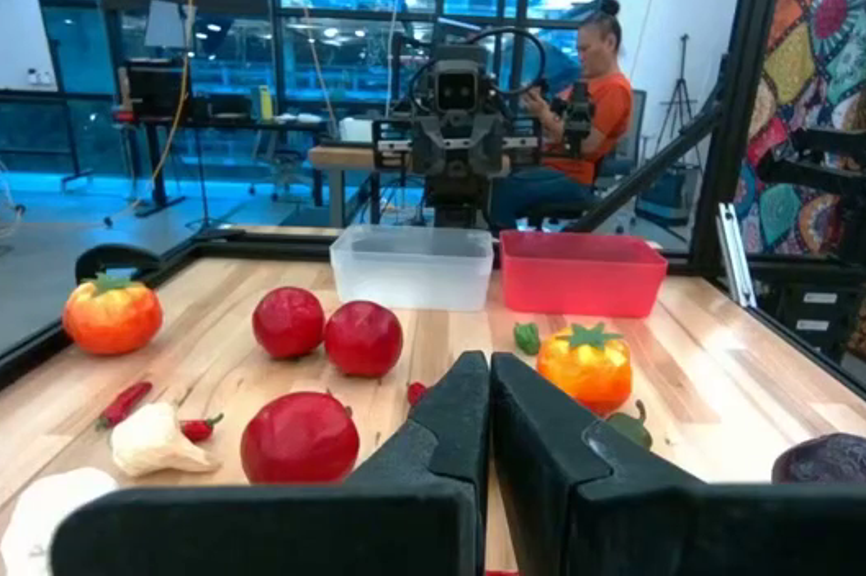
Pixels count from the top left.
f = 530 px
Identify which of the pepper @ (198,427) and the red tomato @ (300,442) is closer to the gripper's fingertips.
Answer: The red tomato
Which horizontal direction in the frame should the gripper slide to line up with the garlic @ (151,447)?
Answer: Left
which way vertically in the image should the gripper go to back away from the garlic, down or up?
Answer: Up
